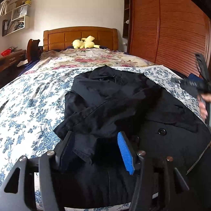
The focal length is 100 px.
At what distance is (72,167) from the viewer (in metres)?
0.133

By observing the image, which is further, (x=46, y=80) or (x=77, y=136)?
(x=46, y=80)

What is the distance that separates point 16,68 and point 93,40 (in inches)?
56.15

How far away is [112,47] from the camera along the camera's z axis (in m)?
1.765

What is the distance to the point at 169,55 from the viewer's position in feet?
2.785

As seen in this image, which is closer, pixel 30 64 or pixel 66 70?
pixel 66 70

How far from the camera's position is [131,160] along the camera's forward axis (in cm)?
7.0

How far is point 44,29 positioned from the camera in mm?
1205

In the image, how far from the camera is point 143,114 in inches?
10.26

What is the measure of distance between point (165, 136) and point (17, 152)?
35.5cm

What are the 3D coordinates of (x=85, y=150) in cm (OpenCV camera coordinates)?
(-3.2, 7.4, 15.1)

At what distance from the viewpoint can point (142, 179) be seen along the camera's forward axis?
0.048 m

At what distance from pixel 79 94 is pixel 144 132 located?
241 mm

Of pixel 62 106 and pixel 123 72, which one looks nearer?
pixel 62 106

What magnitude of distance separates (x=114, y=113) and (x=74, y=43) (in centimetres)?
165.5

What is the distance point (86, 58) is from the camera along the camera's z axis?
1.105 m

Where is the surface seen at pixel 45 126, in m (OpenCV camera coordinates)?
(-0.157, 0.055, 0.226)
